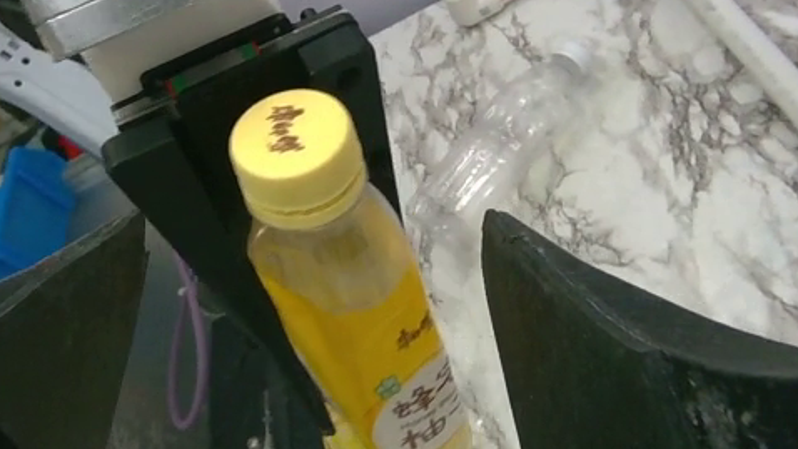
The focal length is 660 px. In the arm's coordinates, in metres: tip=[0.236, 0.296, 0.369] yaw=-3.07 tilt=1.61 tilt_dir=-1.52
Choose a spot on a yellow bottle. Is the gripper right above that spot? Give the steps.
Yellow bottle: pixel (329, 252)
Spot straight below the gripper: (372, 286)
Gap right in the image ≈ -0.005 m
Gap up in the image ≈ 0.003 m
Image right, in the arm's axes = (cos(yaw), sin(yaw)) = (cos(-3.07), sin(-3.07)) = (-0.997, -0.072)
Image up, in the arm's axes = (-sin(yaw), cos(yaw)) = (0.072, -0.997)
Move = gap right · image right + gap up · image up = -0.005 · (-0.997, -0.072) + 0.003 · (0.072, -0.997) = (0.005, -0.003) m
Goal = tip + move = (0.236, 0.296) + (0.005, -0.003) = (0.241, 0.293) m
Length of the move = √(0.005² + (-0.003)²) = 0.006 m
Lined up (within 0.02 m)? 0.006 < 0.02, so yes
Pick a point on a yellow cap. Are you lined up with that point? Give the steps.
Yellow cap: pixel (292, 144)
Spot straight below the gripper: (372, 286)
Gap right in the image ≈ 0.002 m
Gap up in the image ≈ 0.014 m
Image right, in the arm's axes = (cos(yaw), sin(yaw)) = (cos(-3.07), sin(-3.07)) = (-0.997, -0.072)
Image up, in the arm's axes = (-sin(yaw), cos(yaw)) = (0.072, -0.997)
Move = gap right · image right + gap up · image up = 0.002 · (-0.997, -0.072) + 0.014 · (0.072, -0.997) = (-0.001, -0.014) m
Goal = tip + move = (0.236, 0.296) + (-0.001, -0.014) = (0.235, 0.282) m
Length of the move = √((-0.001)² + (-0.014)²) = 0.014 m
Lined up (within 0.02 m)? 0.014 < 0.02, so yes
